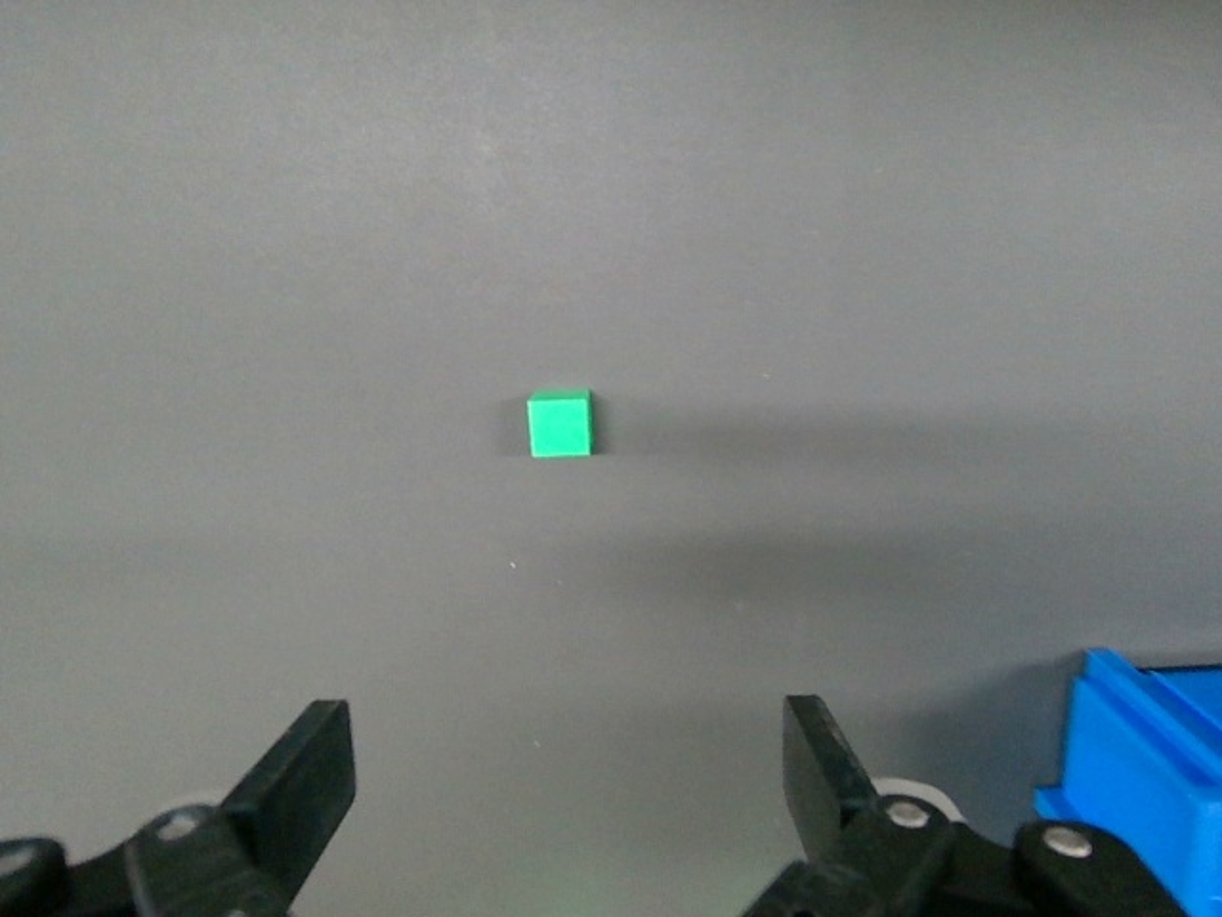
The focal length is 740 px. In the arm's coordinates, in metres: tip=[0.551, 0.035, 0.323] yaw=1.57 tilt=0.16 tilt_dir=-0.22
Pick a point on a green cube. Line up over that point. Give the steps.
Green cube: at (560, 425)
Spot straight below the gripper: (619, 437)
Offset right in the picture ≈ -0.035 m
Offset up in the picture ≈ 0.014 m
Picture right, in the arm's axes = (cos(yaw), sin(yaw)) = (cos(1.57), sin(1.57)) = (0.001, 1.000)
Picture up, in the arm's axes = (-sin(yaw), cos(yaw)) = (-1.000, 0.001)
Move = offset right × picture right + offset up × picture up = -0.035 × (0.001, 1.000) + 0.014 × (-1.000, 0.001) = (-0.014, -0.035) m
Target = tip + move = (0.551, 0.035) + (-0.014, -0.035) = (0.537, 0.000) m
Length of the move = √((-0.014)² + (-0.035)²) = 0.038 m
Lined up before the move (within 0.02 m)? 0.038 ≥ 0.02, so no
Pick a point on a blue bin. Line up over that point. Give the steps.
Blue bin: at (1146, 784)
Spot straight below the gripper: (619, 437)
Offset right in the picture ≈ 0.317 m
Offset up in the picture ≈ -0.199 m
Picture right, in the arm's axes = (cos(yaw), sin(yaw)) = (cos(1.57), sin(1.57)) = (0.001, 1.000)
Picture up, in the arm's axes = (-sin(yaw), cos(yaw)) = (-1.000, 0.001)
Move = offset right × picture right + offset up × picture up = 0.317 × (0.001, 1.000) + (-0.199) × (-1.000, 0.001) = (0.199, 0.317) m
Target = tip + move = (0.551, 0.035) + (0.199, 0.317) = (0.750, 0.352) m
Length of the move = √(0.199² + 0.317²) = 0.374 m
Lined up before the move (within 0.02 m)? 0.374 ≥ 0.02, so no
